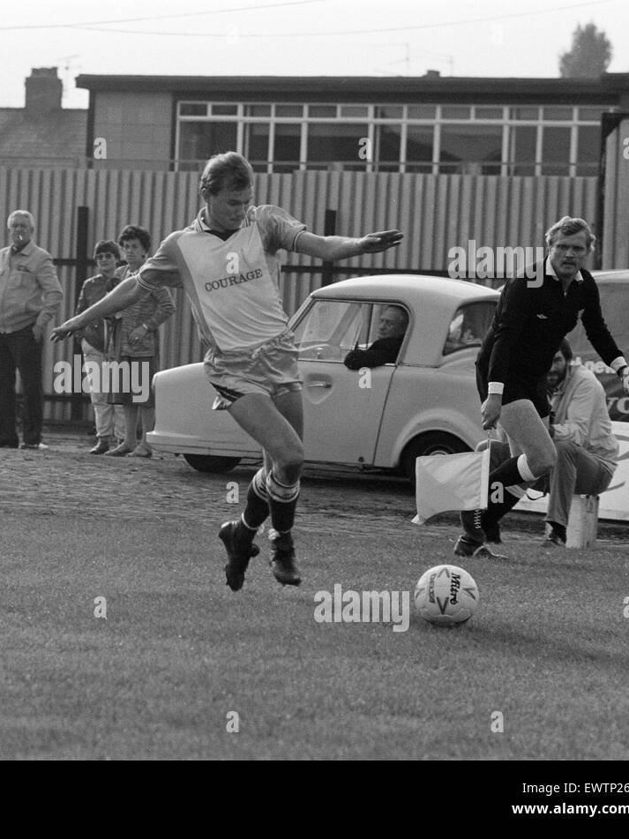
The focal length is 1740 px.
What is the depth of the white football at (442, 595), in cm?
830.5
